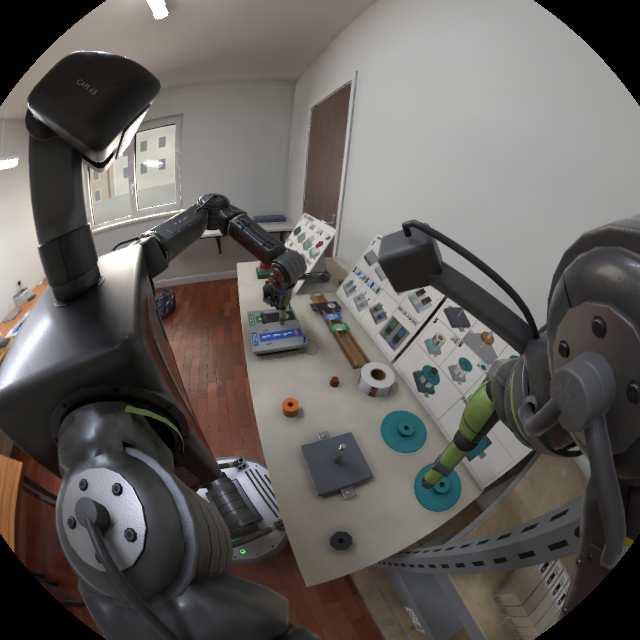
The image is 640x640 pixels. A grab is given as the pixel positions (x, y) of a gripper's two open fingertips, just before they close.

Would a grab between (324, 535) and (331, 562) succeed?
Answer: No

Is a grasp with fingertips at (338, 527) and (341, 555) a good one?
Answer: Yes

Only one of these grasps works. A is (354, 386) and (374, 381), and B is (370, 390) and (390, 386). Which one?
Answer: A

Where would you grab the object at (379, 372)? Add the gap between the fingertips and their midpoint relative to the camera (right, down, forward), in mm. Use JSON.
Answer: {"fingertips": [[357, 375], [381, 398]], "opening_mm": 90, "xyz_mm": [122, 167, 556]}

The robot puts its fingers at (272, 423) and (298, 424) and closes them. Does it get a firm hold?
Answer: No

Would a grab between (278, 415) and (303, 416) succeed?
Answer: Yes

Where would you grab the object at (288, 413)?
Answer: [[278, 409], [303, 409]]

